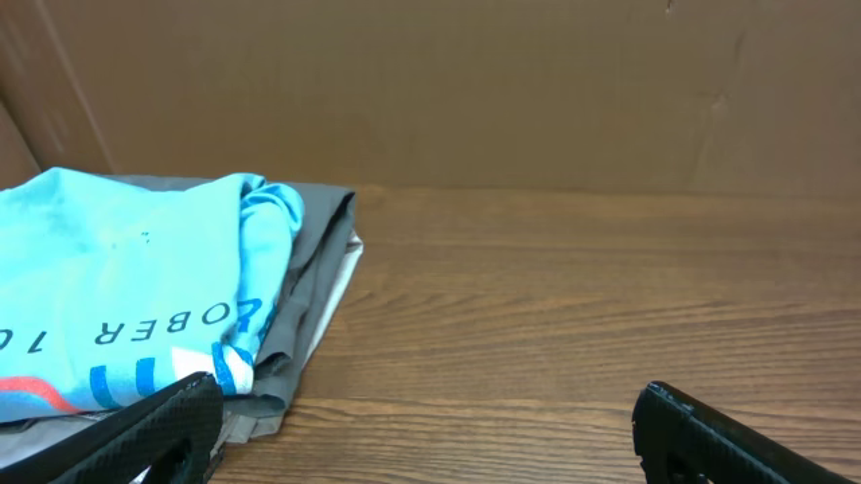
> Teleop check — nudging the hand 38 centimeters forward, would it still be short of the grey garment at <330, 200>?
No.
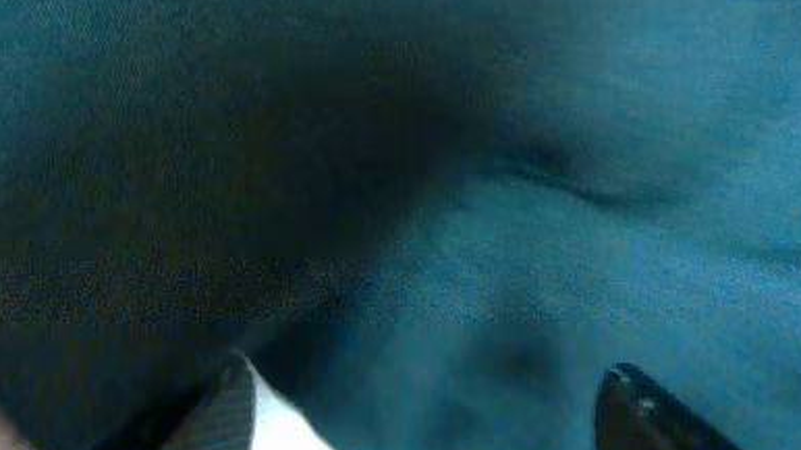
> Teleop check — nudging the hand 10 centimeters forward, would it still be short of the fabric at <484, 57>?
No.
